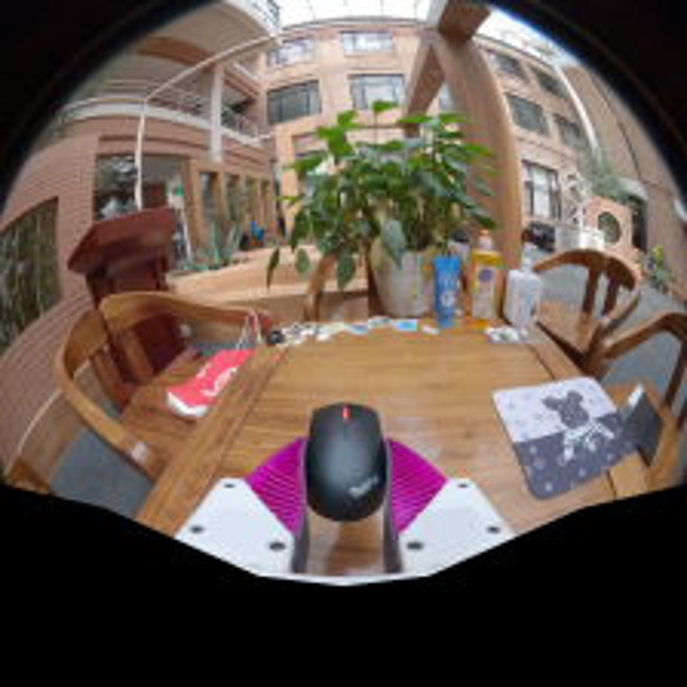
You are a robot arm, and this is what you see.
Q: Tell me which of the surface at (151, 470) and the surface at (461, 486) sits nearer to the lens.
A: The surface at (461, 486).
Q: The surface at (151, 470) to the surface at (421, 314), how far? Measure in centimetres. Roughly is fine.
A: 102 centimeters.
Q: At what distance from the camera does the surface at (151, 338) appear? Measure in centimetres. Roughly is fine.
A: 133 centimeters.
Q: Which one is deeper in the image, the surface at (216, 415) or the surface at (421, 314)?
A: The surface at (421, 314).
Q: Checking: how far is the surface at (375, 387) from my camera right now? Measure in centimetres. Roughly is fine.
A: 42 centimeters.
